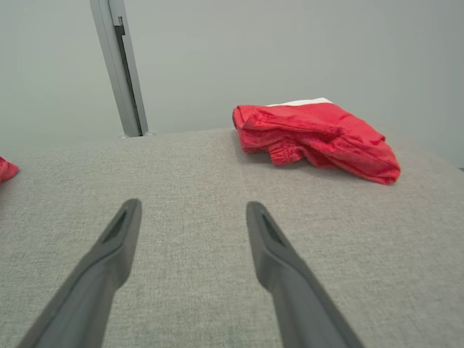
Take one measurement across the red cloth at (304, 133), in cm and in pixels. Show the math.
Physical size ≈ 15.6 cm
Edge pixels: (233, 121), (391, 149)
Apparent size = sqrt((391 - 233)^2 + (149 - 121)^2) = 160 px
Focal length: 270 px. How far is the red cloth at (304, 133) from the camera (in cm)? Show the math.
Depth = focal length * physical size / apparent size = 270 * 15.6 / 160 = 26.3 cm
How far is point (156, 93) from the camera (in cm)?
62.0
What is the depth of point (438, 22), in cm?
52.7
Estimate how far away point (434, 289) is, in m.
0.160
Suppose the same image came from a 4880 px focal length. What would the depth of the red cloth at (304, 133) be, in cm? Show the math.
Depth = focal length * physical size / apparent size = 4880 * 15.6 / 160 = 475.8 cm
